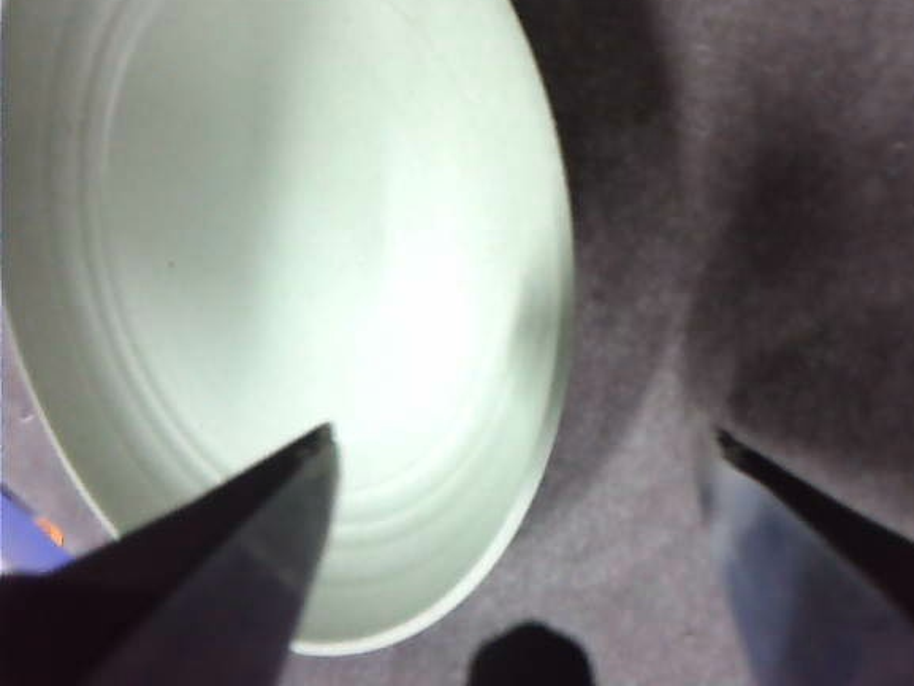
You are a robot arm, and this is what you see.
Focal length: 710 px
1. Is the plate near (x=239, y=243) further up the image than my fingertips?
yes
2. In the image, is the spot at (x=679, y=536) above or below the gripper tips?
below
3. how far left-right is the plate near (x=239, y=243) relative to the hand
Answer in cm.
8 centimetres left
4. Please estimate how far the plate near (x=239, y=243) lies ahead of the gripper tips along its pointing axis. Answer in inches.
3 inches
